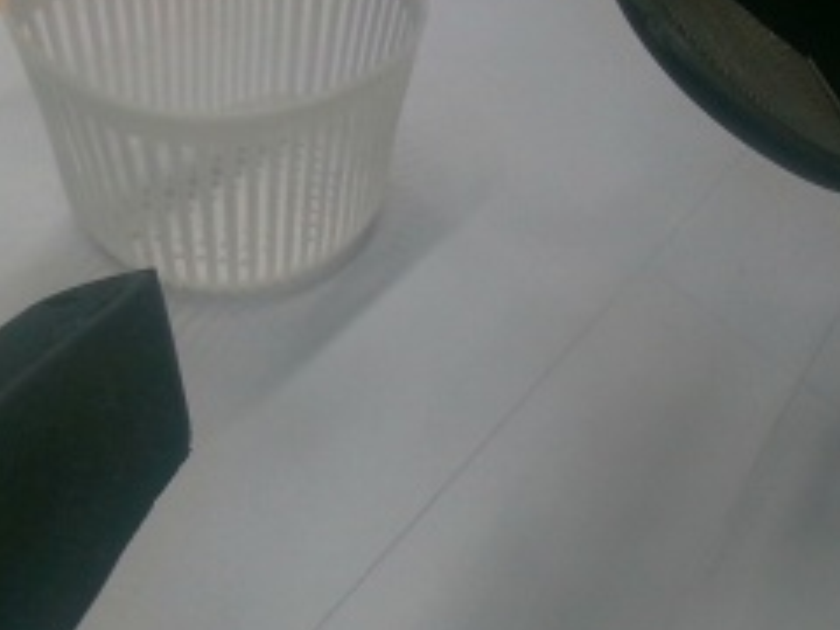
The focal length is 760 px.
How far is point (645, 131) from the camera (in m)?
0.43
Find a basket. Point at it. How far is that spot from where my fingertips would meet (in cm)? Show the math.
Where the fingertips would meet: at (544, 335), depth ≈ 10.8 cm
Basket: at (218, 57), depth ≈ 30.8 cm
Forward = object depth − fingertip depth = 30.8 − 10.8 = 20.0 cm
Right of the fingertips ≈ -12.4 cm
Down from the fingertips ≈ -12.2 cm
Distance = √(forward² + right² + down²) = √(20.0² + (-12.4)² + (-12.2)²) = 26.5 cm
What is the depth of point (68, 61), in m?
0.26
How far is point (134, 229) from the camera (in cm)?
25.9
